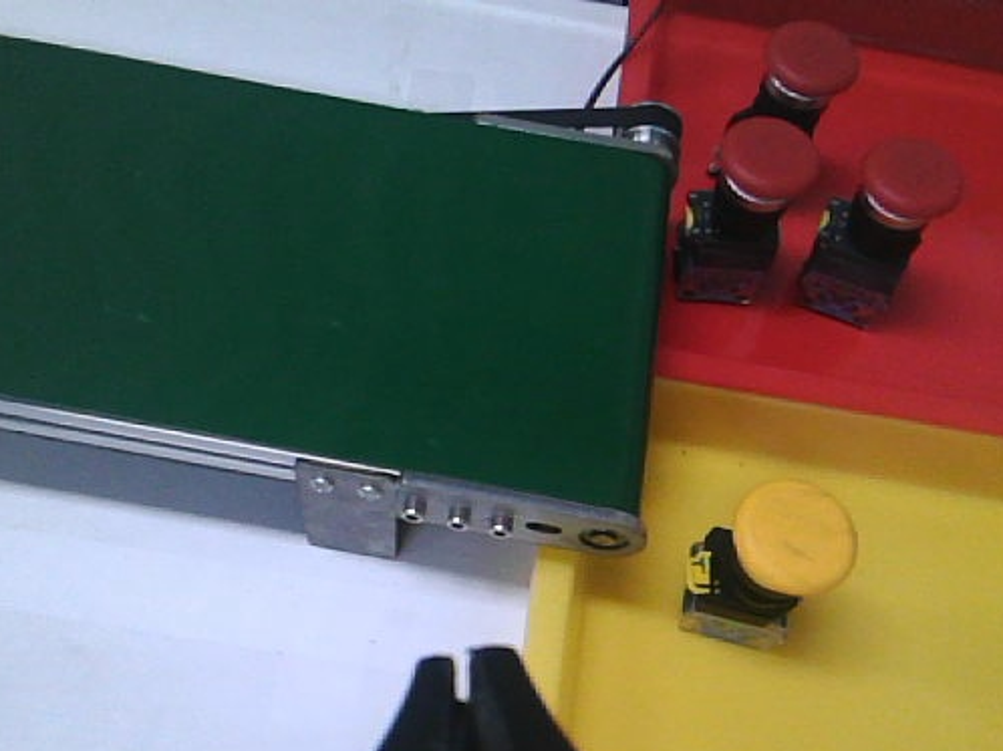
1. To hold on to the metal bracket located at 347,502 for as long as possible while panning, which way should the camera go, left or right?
left
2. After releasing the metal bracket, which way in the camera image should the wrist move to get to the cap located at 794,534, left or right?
right
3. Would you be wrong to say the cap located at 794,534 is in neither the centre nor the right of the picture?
yes
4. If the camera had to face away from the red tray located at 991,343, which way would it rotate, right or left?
left
